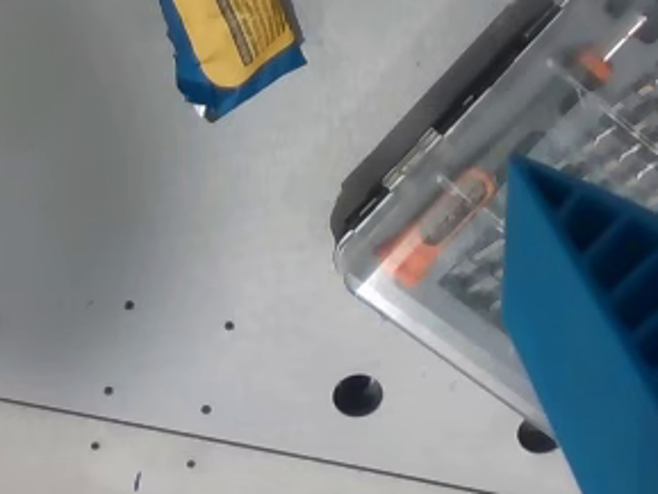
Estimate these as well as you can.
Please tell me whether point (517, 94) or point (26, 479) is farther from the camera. Point (26, 479).
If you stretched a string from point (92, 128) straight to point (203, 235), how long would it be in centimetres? 5.4 cm.
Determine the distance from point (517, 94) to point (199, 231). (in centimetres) 11.7 cm.
